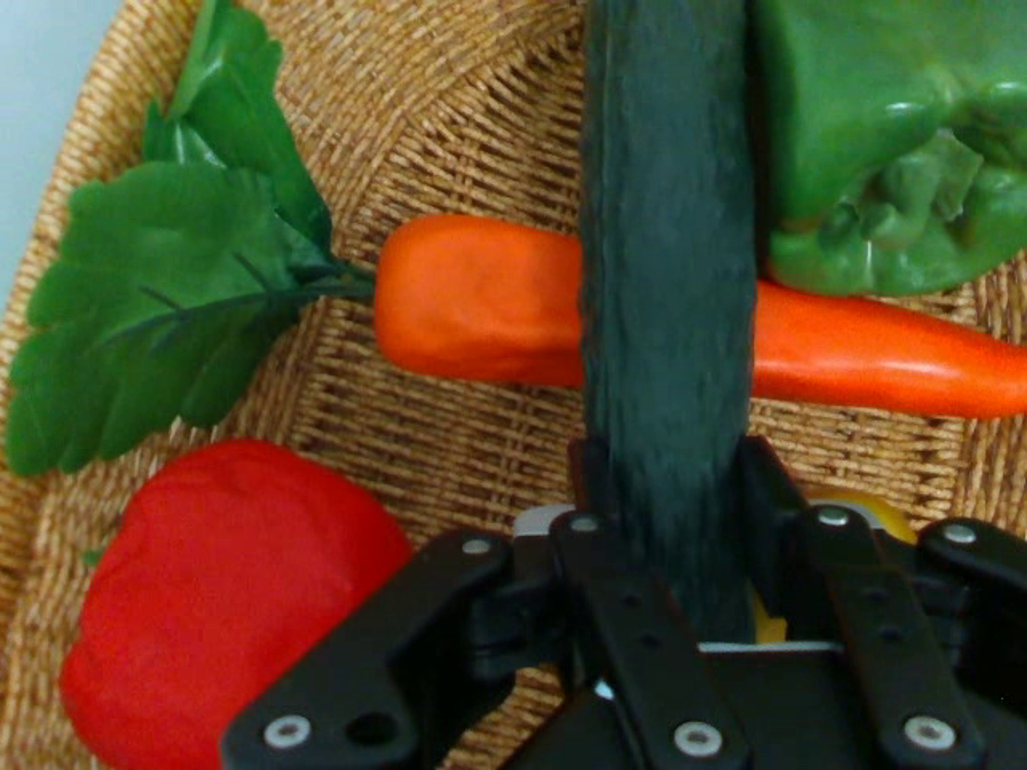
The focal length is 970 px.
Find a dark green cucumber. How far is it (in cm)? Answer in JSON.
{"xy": [666, 321], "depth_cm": 19.0}
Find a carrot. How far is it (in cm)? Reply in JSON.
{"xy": [483, 307], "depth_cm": 24.5}
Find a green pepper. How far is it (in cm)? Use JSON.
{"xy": [875, 135], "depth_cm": 20.3}
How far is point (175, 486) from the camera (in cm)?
21.2
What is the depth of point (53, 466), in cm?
21.8
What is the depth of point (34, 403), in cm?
20.7
